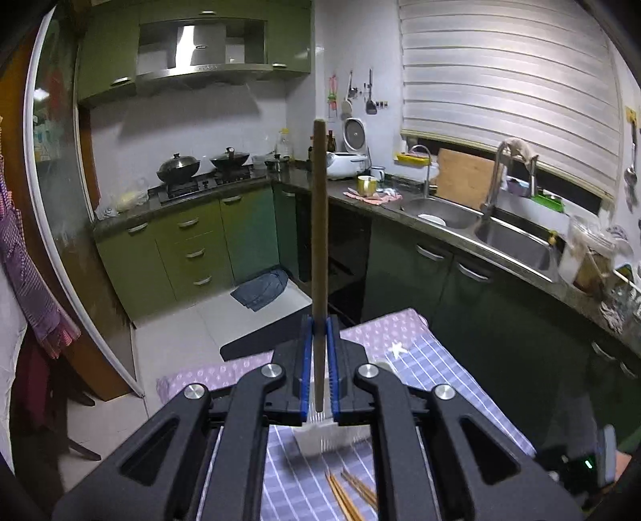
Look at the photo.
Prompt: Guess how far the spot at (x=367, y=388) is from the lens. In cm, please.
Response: 7 centimeters

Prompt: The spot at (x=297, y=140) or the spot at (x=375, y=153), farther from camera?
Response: The spot at (x=297, y=140)

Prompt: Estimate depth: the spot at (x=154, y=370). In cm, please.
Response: 115 centimeters

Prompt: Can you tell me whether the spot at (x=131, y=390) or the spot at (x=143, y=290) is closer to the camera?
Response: The spot at (x=131, y=390)

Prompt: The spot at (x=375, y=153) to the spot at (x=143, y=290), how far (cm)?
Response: 182 centimeters

